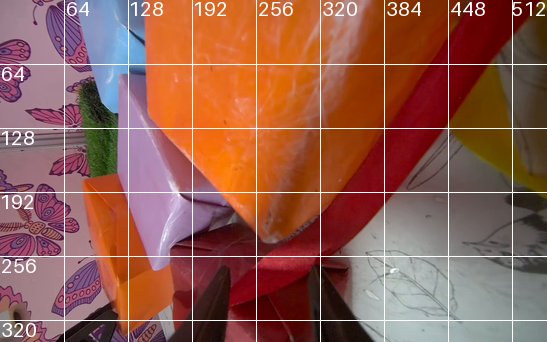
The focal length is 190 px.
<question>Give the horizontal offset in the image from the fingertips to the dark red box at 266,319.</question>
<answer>Left 0.2 cm.</answer>
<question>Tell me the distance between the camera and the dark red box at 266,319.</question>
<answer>Approx. 10.4 cm.</answer>
